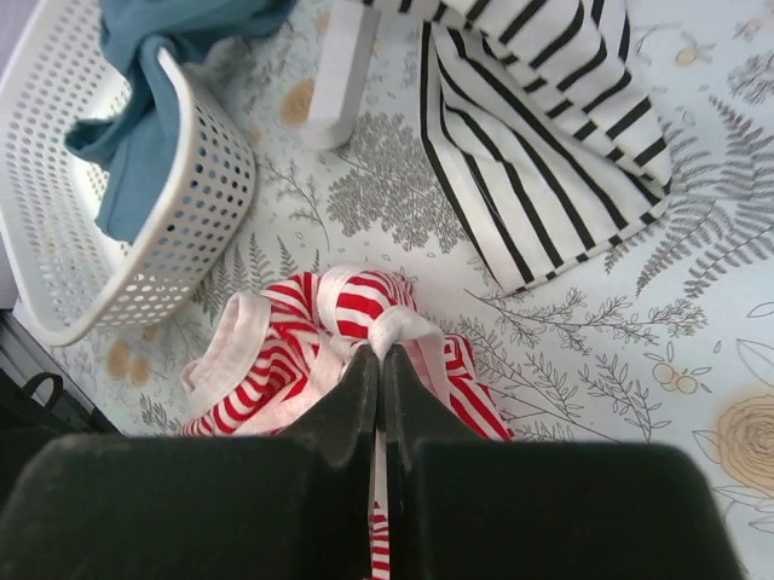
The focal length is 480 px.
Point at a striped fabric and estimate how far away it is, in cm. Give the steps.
Location: (544, 139)
Edge pixels: (427, 153), (631, 71)
Span in the image = √((631 − 427)² + (153 − 71)²) = 220 px
Real span ≈ 11.0 cm
Depth = focal length × real span / span in the image = 480 × 11.0 / 220 = 24.0 cm
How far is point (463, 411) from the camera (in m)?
0.199
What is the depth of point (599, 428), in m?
0.236
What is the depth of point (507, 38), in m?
0.199
